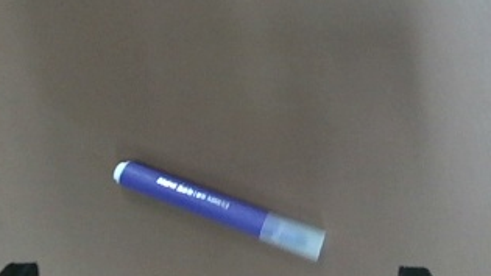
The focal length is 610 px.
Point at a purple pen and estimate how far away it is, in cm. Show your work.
Location: (279, 231)
Opposite edges: (115, 169), (322, 247)
Size in the image = sqrt((322 - 115)^2 + (247 - 169)^2) = 221 px
Actual size: about 13.0 cm
Depth = focal length * actual size / size in the image = 610 * 13.0 / 221 = 35.9 cm
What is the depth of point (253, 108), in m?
0.35
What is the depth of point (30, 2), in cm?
37.8
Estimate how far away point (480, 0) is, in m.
0.31
